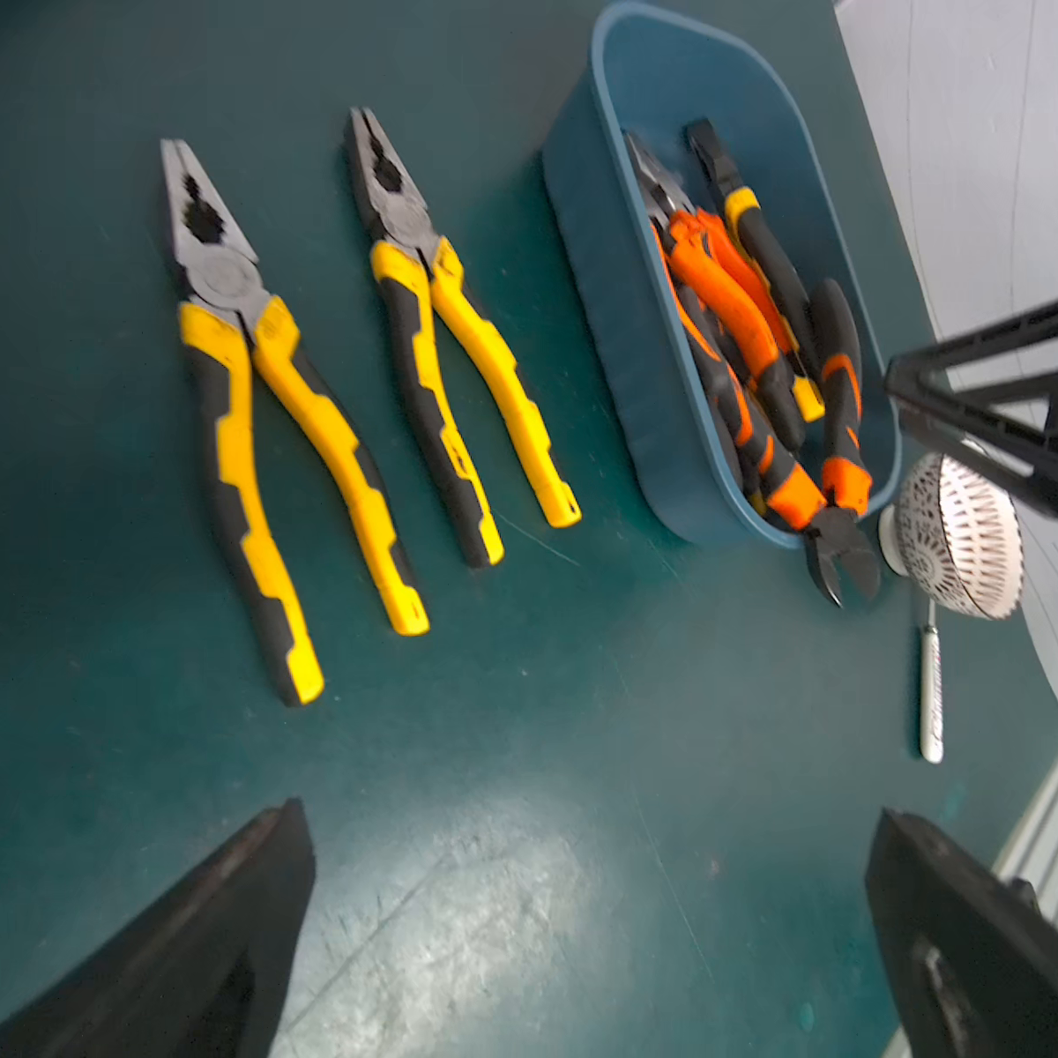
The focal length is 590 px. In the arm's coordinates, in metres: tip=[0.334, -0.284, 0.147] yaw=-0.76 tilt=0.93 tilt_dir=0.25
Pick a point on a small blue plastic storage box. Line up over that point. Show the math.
Small blue plastic storage box: pixel (669, 71)
Going straight down, the gripper lands at: (359, 767)
Offset right in the picture ≈ 0.112 m
Offset up in the picture ≈ 0.313 m
Picture right, in the arm's axes = (cos(yaw), sin(yaw)) = (cos(-0.76), sin(-0.76)) = (0.725, -0.689)
Picture up, in the arm's axes = (-sin(yaw), cos(yaw)) = (0.689, 0.725)
Move = offset right × picture right + offset up × picture up = 0.112 × (0.725, -0.689) + 0.313 × (0.689, 0.725) = (0.297, 0.150) m
Target = tip + move = (0.334, -0.284) + (0.297, 0.150) = (0.631, -0.134) m
Length of the move = √(0.297² + 0.150²) = 0.333 m
Lined up already (within 0.02 m)? 0.333 ≥ 0.02, so no
